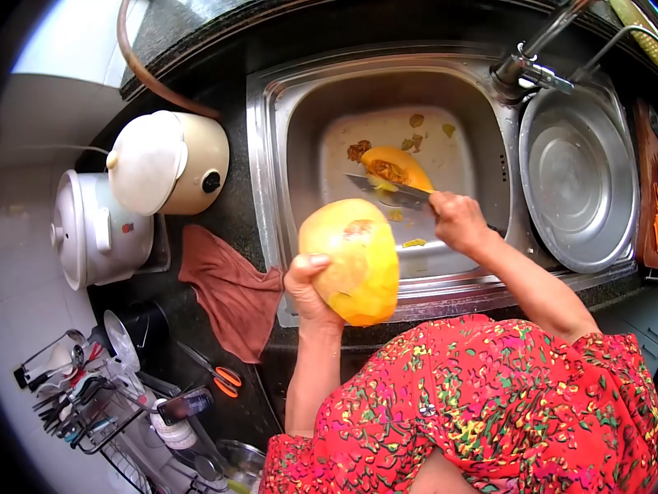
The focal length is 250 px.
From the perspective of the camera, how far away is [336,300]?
24.2 centimetres

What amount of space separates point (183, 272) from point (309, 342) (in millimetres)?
322

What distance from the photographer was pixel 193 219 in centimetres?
44.9

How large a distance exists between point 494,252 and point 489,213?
21.6 centimetres

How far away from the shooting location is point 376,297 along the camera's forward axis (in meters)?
0.243

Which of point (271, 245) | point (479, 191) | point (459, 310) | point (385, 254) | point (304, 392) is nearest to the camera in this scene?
point (385, 254)

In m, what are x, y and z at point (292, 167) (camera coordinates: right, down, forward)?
(-0.064, -0.135, 0.414)

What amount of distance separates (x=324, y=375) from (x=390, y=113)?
0.503 metres

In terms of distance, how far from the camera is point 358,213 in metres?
0.254

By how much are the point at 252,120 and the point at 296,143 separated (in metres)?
0.090

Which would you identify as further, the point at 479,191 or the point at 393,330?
the point at 479,191

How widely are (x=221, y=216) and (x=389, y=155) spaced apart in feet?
1.115

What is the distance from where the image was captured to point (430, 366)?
0.194 meters

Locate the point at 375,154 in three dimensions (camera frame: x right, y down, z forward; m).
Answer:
(0.087, -0.180, 0.462)

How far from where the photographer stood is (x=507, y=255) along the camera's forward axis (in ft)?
0.886

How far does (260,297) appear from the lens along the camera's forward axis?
0.421 metres

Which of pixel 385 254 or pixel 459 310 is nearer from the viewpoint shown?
pixel 385 254

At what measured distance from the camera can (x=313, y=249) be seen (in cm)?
24.6

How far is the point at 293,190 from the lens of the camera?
1.417ft

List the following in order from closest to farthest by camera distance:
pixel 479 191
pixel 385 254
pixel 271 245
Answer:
pixel 385 254
pixel 271 245
pixel 479 191

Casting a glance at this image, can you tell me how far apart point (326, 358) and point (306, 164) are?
0.365 m

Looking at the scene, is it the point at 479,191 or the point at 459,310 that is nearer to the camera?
the point at 459,310

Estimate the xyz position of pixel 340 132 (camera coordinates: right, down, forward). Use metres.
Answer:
(0.021, -0.247, 0.508)
